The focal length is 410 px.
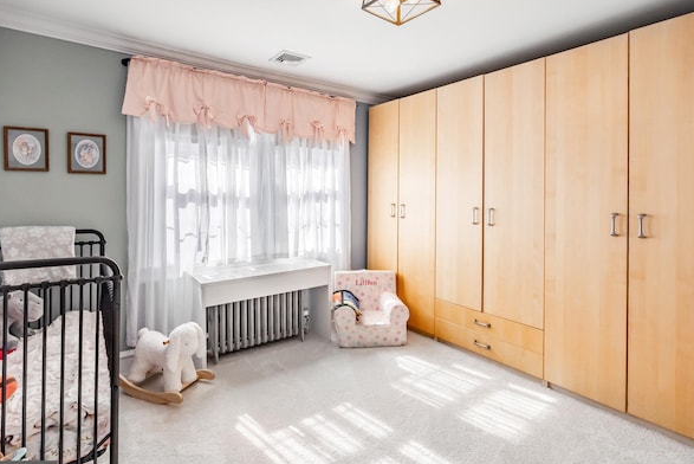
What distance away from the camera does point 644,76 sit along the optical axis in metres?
2.43

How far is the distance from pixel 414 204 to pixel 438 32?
1.64m

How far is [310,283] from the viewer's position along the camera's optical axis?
3.87 meters

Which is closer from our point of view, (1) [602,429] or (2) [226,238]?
(1) [602,429]

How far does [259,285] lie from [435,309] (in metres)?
1.68

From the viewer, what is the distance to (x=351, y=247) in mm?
4616

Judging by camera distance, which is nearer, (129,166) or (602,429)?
(602,429)

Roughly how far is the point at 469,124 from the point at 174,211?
258cm

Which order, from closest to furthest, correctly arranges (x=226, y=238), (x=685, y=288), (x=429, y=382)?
(x=685, y=288), (x=429, y=382), (x=226, y=238)

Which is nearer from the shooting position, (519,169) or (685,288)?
(685,288)

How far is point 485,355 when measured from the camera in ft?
11.4

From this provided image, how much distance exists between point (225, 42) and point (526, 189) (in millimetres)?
2544

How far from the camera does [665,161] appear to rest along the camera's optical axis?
2350mm

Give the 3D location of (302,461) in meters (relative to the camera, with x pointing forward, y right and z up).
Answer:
(2.18, -0.24, -1.23)

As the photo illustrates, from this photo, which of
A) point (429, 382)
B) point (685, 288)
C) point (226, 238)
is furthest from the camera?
point (226, 238)

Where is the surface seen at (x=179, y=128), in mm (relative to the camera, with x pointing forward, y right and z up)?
(3329, -1358, 837)

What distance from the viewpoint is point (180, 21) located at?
8.98 ft

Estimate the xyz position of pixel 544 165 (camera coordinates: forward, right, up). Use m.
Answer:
(2.98, 1.45, 0.49)

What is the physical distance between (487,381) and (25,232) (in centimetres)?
337

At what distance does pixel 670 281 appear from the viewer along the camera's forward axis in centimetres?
235

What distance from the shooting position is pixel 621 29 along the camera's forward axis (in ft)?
9.16

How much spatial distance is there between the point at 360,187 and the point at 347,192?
283 millimetres

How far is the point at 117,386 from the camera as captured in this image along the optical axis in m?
1.66
